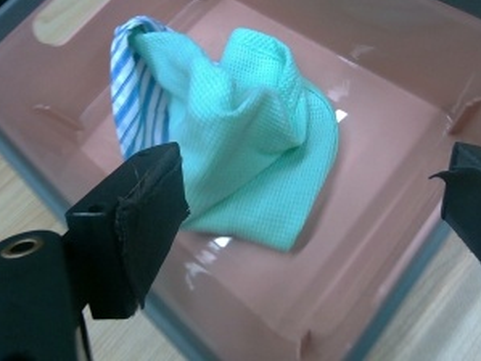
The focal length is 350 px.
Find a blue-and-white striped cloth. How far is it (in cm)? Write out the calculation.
Pixel: (139, 95)
Endpoints: (112, 86), (162, 87)
Size in pixels = √((162 - 112)² + (87 - 86)²) = 50 px
True size ≈ 3.0 cm
Distance from the camera = focal length × true size / size in pixels = 350 × 3.0 / 50 = 21.0 cm
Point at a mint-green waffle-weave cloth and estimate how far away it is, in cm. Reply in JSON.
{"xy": [253, 123], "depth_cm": 19.2}
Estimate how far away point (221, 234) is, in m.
0.225
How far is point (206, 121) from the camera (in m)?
0.180
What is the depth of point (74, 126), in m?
0.270
